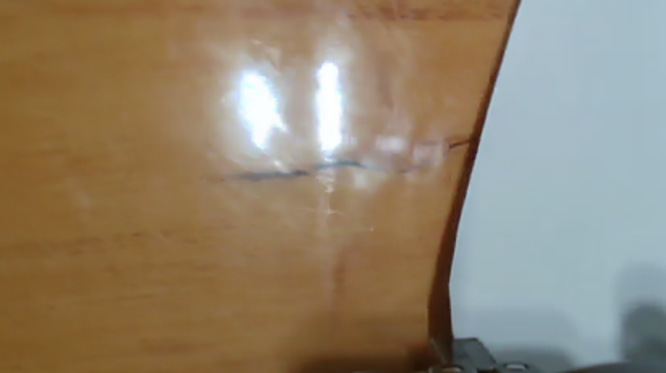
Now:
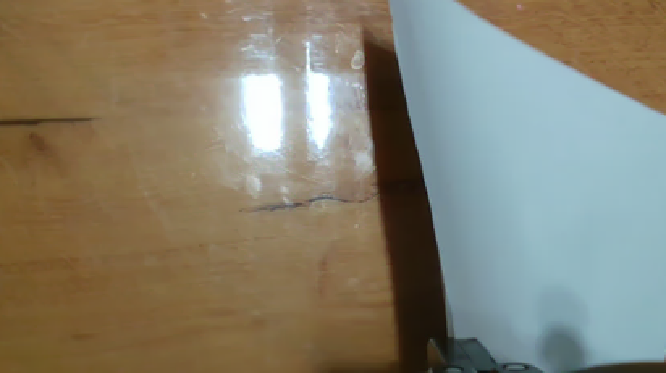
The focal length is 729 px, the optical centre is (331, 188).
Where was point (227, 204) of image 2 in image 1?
[181, 166]
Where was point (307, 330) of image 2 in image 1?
out of view
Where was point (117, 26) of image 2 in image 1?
out of view
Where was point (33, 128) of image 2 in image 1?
out of view
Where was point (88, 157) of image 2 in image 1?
out of view
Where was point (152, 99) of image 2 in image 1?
out of view
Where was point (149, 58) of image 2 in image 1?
out of view
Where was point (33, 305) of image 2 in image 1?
out of view
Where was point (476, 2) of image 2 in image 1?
out of view
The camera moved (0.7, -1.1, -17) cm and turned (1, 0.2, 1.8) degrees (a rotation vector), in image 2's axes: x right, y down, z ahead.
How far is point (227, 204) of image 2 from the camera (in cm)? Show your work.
In image 1: (181, 166)
Lens distortion: small
Corrected for the turn = (181, 166) rotated by (-1, -0.2, -1.8) degrees = (178, 183)
Shift in x = 178 - 227 = -49 px
Pixels from centre = 178 - 331 = -153 px
Depth = (focal length * move right - pixels from centre * move ahead) / shift = (729 * 0.7 - (-153) * (-17)) / (-49) = (510.3 - 2601) / (-49) = -2090.7 / (-49) = 42.7 cm
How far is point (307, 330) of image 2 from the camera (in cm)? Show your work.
In image 1: out of view, so can't triangulate
Estimated depth ~ 43.1 cm
